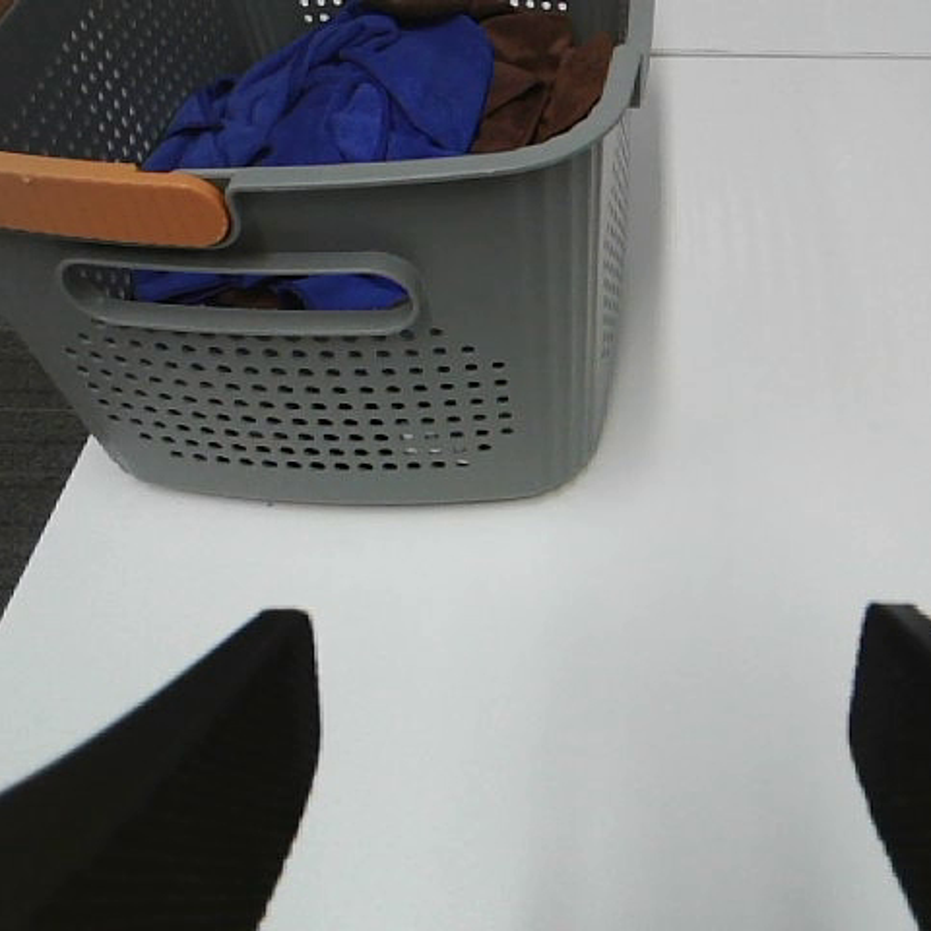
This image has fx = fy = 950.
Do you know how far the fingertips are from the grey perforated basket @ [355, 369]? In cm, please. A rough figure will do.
26 centimetres
